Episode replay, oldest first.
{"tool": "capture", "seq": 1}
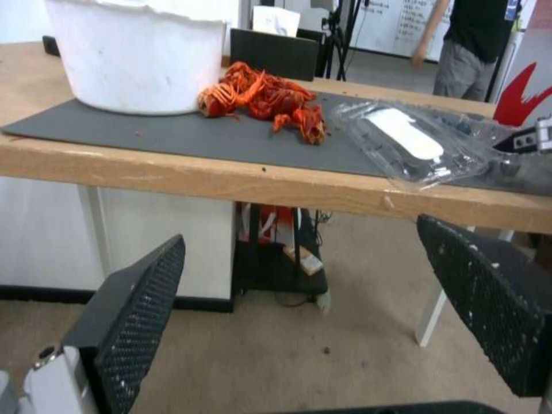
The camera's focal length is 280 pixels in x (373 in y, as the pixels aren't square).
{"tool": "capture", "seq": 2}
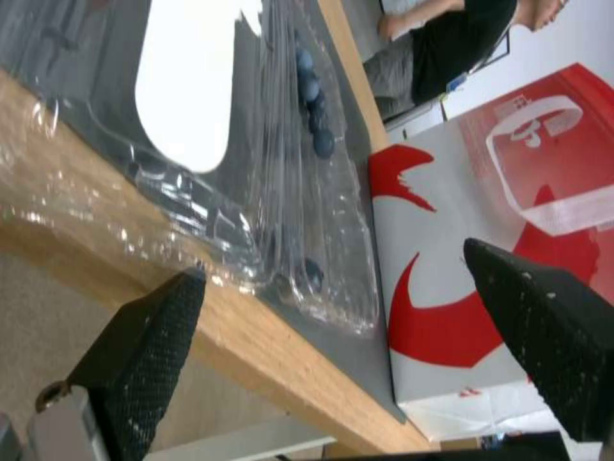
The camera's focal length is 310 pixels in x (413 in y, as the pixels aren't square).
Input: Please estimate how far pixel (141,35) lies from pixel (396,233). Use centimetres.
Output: They're about 35.0 cm apart.
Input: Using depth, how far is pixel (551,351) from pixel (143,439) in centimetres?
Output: Best guess: 10.4 cm.
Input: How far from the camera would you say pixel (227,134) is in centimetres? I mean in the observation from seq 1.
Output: Approximately 32.6 cm.
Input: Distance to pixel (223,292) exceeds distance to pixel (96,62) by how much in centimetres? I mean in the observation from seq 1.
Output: I'd say 84.4 cm.
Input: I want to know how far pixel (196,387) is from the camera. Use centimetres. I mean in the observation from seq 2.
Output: About 104.3 cm from the camera.
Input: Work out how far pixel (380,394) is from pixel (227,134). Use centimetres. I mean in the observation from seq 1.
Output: Estimated: 97.3 cm.
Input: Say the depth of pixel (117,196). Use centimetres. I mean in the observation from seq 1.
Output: Pixel (117,196) sits about 98.3 cm away.
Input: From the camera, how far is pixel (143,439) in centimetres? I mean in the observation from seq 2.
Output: I'd estimate 7.6 cm.
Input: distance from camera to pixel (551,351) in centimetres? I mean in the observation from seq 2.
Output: It's 7.9 cm away.
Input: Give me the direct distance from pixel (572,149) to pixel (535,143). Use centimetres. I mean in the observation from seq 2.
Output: Close to 3.4 cm.
